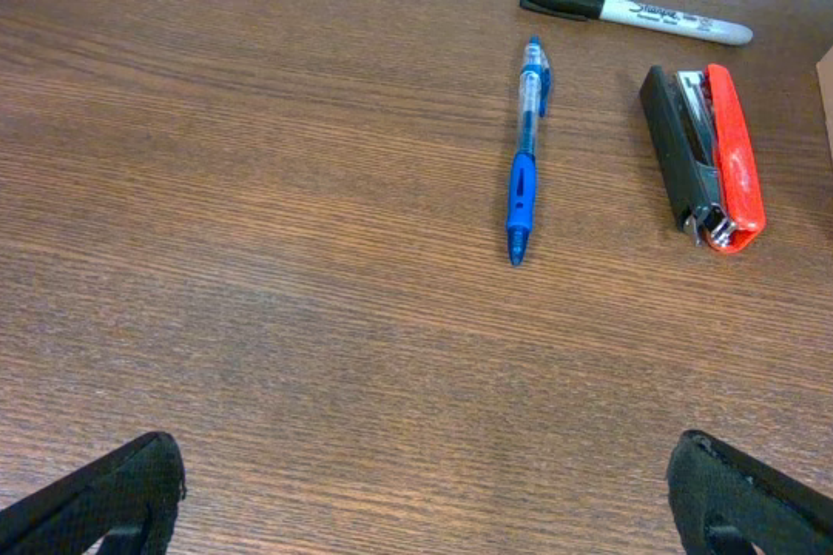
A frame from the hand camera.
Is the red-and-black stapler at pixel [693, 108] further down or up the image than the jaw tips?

Up

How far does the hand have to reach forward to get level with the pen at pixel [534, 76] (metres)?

0.205 metres

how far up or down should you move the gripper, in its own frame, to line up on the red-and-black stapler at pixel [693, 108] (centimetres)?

4.0 centimetres up

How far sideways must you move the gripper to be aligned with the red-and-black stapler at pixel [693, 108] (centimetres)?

12.6 centimetres right

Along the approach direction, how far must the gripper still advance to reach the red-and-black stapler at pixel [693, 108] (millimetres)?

181 millimetres

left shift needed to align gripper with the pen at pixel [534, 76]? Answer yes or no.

No

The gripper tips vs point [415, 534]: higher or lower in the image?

Higher

